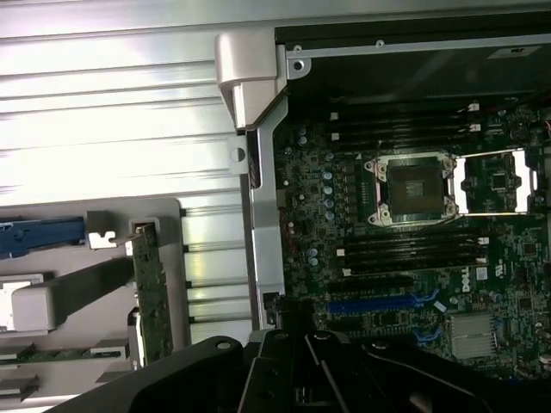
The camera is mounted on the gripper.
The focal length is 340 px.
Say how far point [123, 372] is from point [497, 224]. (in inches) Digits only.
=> 16.9
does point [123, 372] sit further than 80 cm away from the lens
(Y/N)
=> N.
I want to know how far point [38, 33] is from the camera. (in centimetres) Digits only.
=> 36.3
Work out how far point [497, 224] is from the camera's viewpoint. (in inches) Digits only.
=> 14.0
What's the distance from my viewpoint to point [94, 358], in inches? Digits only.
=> 13.4
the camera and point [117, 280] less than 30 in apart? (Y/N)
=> Y.
